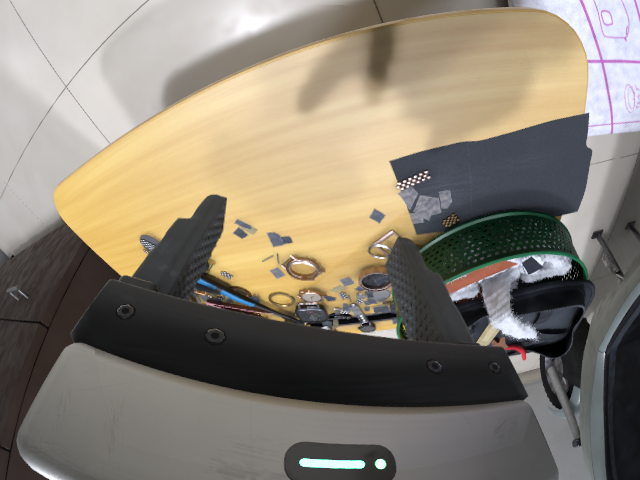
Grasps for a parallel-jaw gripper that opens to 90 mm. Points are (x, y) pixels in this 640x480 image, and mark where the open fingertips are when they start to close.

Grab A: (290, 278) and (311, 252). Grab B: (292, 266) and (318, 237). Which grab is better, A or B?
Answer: A

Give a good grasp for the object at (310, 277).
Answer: [[278, 278], [329, 252]]

